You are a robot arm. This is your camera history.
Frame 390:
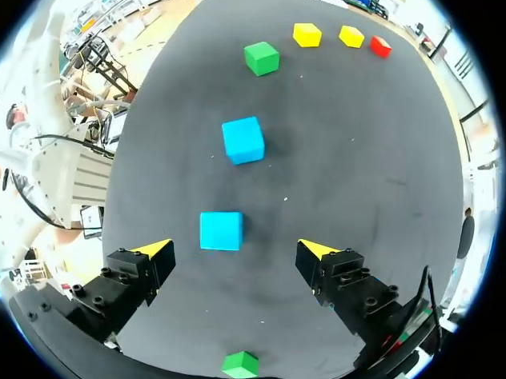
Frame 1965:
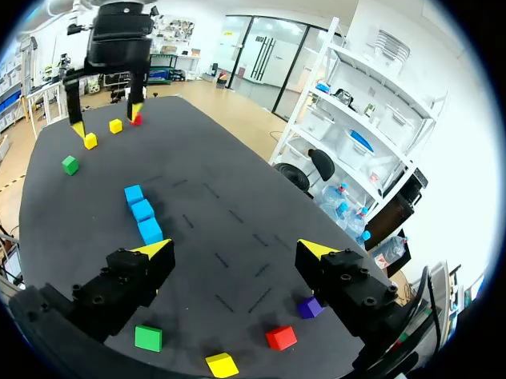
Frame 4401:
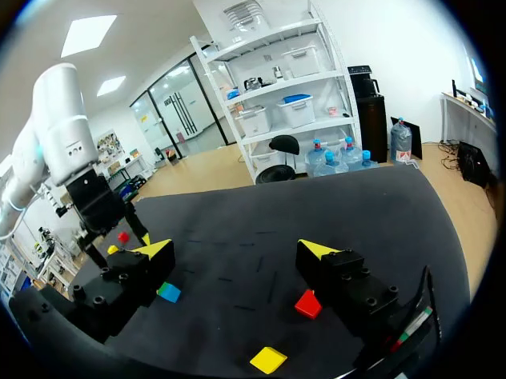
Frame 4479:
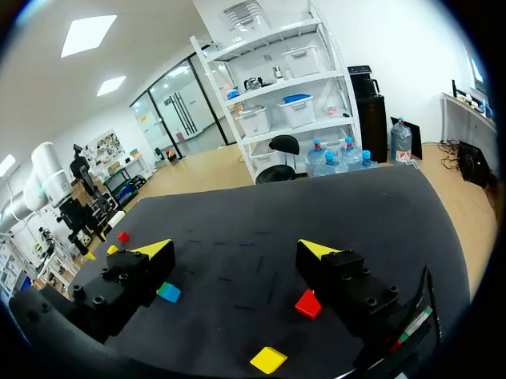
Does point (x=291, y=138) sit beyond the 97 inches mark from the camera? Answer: No.
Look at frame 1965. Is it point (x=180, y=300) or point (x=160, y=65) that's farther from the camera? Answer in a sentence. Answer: It's point (x=160, y=65).
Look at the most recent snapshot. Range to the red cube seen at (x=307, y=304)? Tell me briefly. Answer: About 6.7 inches from the camera.
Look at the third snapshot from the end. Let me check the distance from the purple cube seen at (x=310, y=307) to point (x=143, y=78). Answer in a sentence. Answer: The distance is about 17.3 inches.
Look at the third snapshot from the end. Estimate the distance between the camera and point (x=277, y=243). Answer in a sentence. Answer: It's 12.3 inches away.
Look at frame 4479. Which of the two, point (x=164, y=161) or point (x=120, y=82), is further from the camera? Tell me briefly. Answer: point (x=164, y=161)
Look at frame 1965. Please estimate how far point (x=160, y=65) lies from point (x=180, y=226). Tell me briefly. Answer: Estimated: 160.2 inches.
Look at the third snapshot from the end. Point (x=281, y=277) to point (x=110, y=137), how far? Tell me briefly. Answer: roughly 21.2 inches
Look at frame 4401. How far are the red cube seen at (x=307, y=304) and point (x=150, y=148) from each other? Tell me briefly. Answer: approx 210.8 inches
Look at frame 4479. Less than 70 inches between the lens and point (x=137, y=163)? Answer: No.
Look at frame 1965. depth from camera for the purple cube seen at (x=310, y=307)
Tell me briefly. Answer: 8.1 inches.
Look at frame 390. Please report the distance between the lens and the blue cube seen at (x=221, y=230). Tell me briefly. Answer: Roughly 4.8 inches.
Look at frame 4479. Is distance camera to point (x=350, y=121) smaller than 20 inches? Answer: No.
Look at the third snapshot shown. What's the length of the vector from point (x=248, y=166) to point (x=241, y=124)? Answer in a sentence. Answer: They're about 18.2 inches apart.
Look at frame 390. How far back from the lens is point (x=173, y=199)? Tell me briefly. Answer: 6.2 inches from the camera.
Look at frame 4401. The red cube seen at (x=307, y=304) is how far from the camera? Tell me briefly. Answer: 6.7 inches or so.
